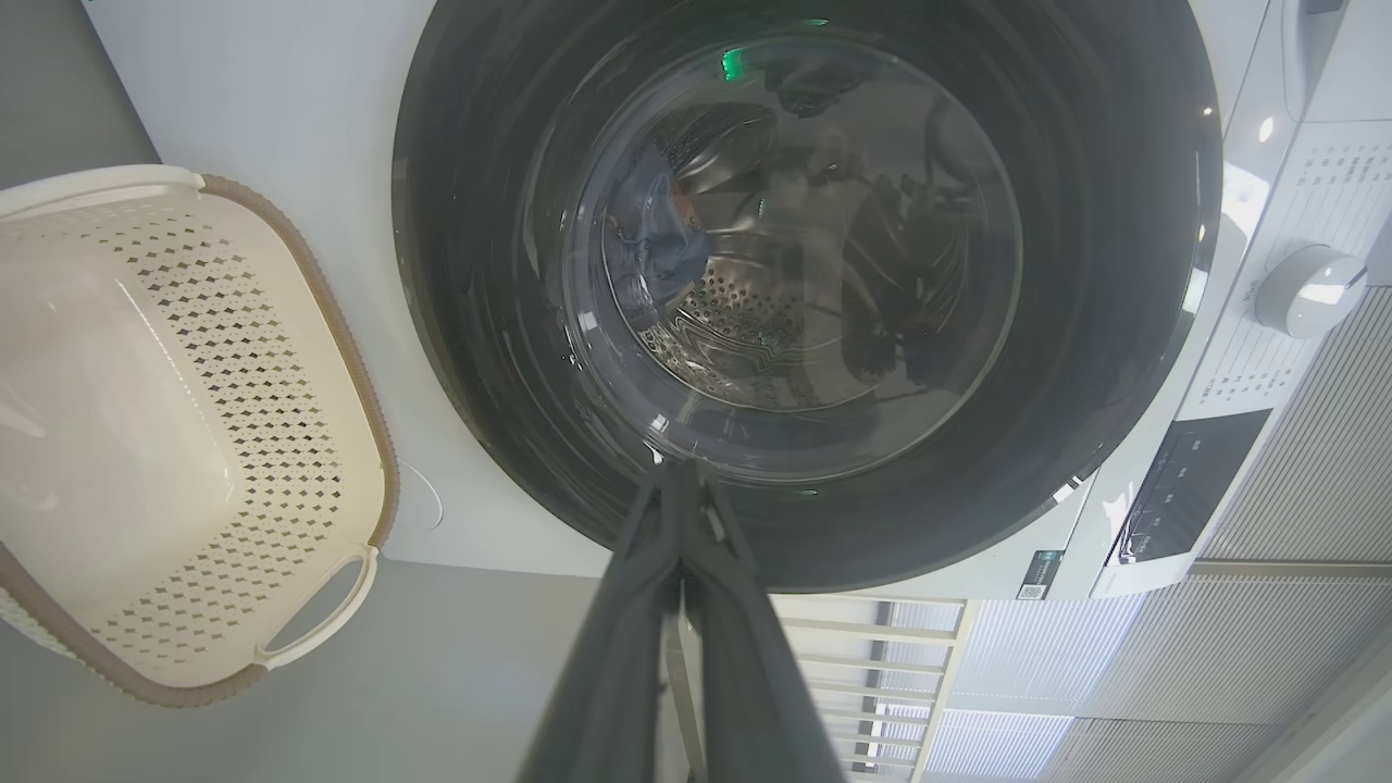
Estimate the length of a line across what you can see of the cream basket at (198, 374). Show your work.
True size ≈ 30.0 cm
Endpoints: (198, 176), (198, 704)
Size in the image = 704 − 176 = 528 px
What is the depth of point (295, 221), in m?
0.368
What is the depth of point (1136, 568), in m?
0.414
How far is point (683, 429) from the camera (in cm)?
41.9
